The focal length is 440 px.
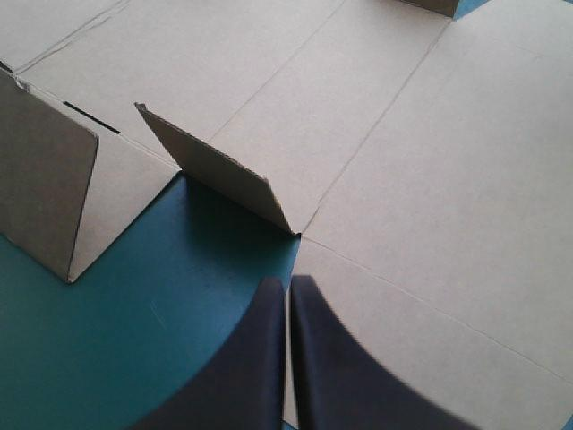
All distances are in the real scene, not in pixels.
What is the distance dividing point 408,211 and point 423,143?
0.210ft

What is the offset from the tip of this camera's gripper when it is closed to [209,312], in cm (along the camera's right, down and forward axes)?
(-4.8, 4.3, 15.6)

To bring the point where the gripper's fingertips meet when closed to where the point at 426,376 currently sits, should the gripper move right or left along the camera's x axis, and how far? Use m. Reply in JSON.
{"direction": "right", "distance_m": 0.081}

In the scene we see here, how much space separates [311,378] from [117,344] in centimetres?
22.9

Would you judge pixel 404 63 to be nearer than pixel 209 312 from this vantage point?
No

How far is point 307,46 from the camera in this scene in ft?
1.332

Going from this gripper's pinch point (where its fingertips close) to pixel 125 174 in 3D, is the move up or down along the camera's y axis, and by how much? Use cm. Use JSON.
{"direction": "up", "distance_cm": 4.6}

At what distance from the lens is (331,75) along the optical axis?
1.263 feet

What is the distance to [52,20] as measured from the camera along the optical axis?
1.409 ft

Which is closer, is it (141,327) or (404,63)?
(141,327)

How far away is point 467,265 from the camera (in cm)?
29.0

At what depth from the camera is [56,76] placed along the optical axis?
1.292 feet

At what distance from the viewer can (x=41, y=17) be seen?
0.433 metres

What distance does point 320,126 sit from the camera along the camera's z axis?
35.4 centimetres

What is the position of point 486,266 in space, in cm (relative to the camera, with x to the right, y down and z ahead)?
(13.2, 4.8, 29.0)

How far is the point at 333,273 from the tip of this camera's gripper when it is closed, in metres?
0.176

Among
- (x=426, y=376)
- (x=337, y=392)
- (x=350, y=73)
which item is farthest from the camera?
(x=350, y=73)

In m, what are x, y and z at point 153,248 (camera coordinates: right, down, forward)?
(-0.089, 0.039, 0.307)

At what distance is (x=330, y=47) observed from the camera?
404 mm

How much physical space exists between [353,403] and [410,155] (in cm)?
29.4

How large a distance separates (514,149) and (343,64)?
15.5cm

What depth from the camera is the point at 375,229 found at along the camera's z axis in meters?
0.304

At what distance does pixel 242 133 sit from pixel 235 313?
0.142 m

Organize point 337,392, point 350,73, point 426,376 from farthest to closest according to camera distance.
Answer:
point 350,73 > point 426,376 > point 337,392

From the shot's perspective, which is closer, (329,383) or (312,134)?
(329,383)

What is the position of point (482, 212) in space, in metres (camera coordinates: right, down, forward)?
(0.139, 0.014, 0.312)

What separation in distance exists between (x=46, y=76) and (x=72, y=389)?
10.68 inches
